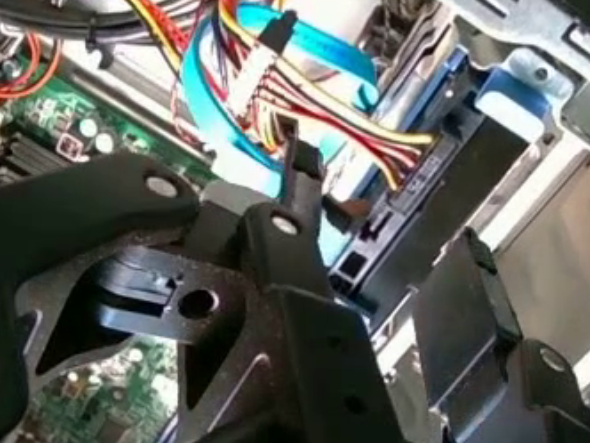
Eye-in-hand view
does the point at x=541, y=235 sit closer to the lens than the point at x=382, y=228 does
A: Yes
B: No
B

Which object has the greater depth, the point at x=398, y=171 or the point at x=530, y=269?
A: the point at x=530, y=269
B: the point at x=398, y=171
A

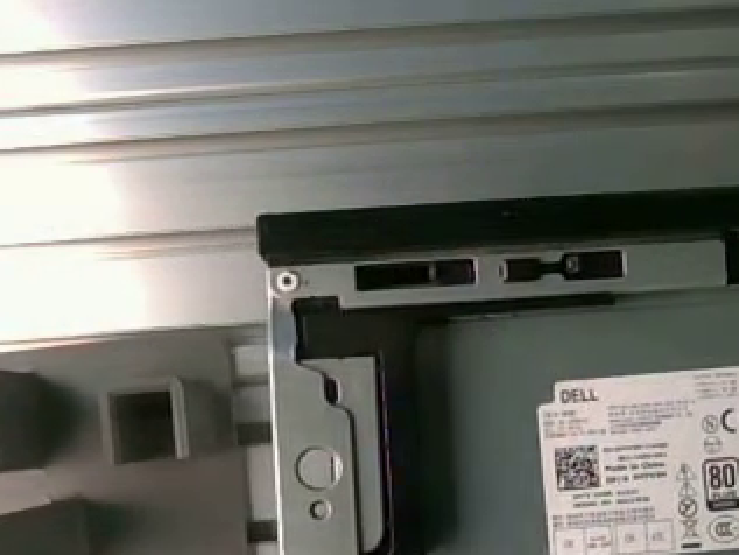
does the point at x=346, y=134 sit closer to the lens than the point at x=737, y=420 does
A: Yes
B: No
B

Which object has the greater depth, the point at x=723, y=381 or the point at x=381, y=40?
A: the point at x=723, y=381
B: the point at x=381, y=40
B

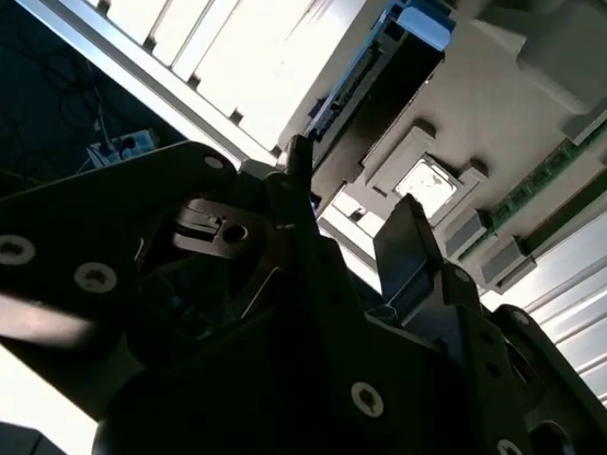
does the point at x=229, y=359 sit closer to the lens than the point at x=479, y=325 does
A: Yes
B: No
A

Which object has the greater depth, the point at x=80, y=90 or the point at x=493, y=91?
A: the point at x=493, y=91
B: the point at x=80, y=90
B

